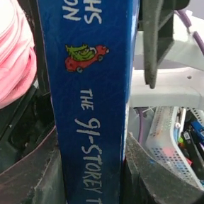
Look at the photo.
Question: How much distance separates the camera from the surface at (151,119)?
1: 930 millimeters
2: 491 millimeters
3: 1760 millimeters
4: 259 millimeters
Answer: 1

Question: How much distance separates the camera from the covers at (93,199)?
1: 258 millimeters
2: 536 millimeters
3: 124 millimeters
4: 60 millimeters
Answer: 3

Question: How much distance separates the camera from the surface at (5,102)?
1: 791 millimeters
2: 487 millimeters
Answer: 2

